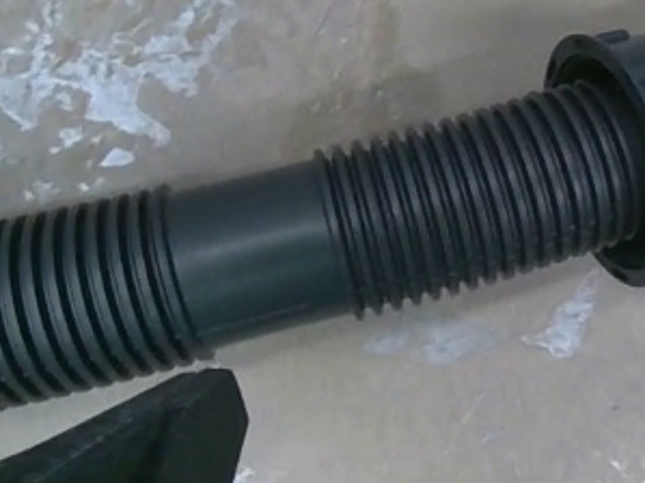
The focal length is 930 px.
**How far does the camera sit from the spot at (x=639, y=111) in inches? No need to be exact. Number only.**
8

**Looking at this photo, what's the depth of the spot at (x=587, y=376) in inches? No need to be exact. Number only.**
11

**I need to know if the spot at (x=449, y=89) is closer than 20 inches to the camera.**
Yes

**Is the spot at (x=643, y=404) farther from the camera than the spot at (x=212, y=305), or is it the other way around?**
spot at (x=643, y=404)

